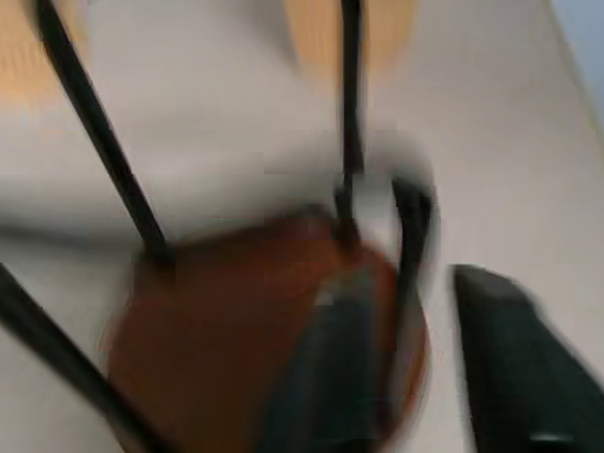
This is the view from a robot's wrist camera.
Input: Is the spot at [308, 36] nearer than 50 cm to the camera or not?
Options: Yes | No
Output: Yes
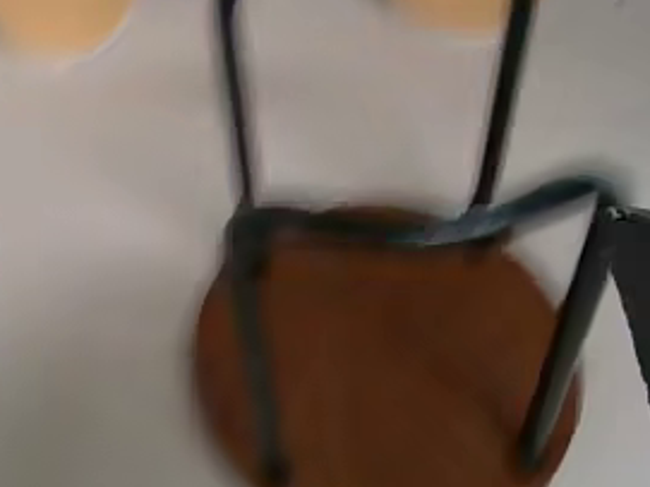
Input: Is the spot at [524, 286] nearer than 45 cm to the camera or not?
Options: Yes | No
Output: Yes
